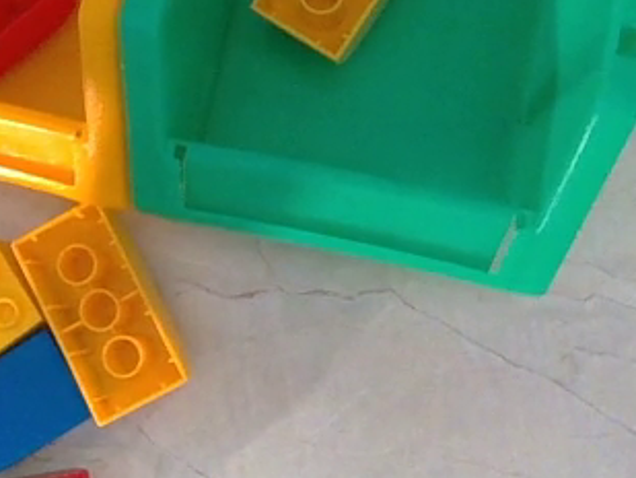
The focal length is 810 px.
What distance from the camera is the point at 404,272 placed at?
0.862 ft

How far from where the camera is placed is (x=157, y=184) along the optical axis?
0.226 meters

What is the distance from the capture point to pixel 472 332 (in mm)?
260

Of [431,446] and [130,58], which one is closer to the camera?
[130,58]

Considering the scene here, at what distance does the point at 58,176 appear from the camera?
0.766 ft

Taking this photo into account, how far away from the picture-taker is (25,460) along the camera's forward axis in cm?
26.2

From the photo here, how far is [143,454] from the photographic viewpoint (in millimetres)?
261

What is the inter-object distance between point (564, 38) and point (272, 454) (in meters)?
0.151

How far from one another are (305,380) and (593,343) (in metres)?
0.090

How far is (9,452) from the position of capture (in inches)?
9.74

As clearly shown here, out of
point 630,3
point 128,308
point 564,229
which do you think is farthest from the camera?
point 128,308

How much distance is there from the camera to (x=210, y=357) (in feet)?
0.863

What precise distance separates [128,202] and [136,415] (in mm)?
74

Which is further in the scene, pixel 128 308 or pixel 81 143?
pixel 128 308

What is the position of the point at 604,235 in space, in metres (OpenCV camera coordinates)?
(0.088, -0.001, 0.261)

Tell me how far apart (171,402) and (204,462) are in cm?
2.2

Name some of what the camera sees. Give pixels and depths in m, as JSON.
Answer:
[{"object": "green bin", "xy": [410, 145], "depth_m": 0.263}]

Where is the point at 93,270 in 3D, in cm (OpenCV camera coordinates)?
(-7.0, 1.0, 24.5)
